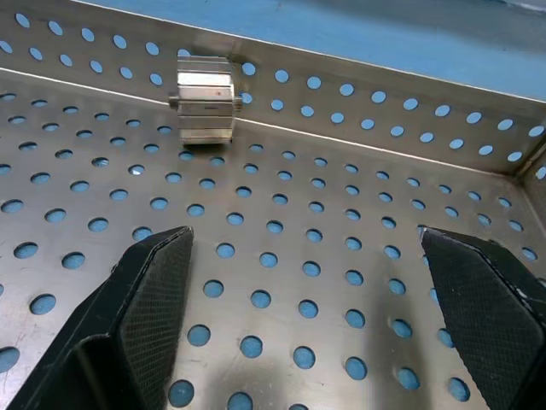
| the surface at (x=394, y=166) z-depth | 16.3 centimeters |
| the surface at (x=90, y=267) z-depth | 10.6 centimeters |
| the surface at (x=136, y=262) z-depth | 7.1 centimeters |
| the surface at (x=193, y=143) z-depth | 15.2 centimeters |
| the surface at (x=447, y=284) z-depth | 8.5 centimeters |
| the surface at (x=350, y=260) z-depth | 12.2 centimeters |
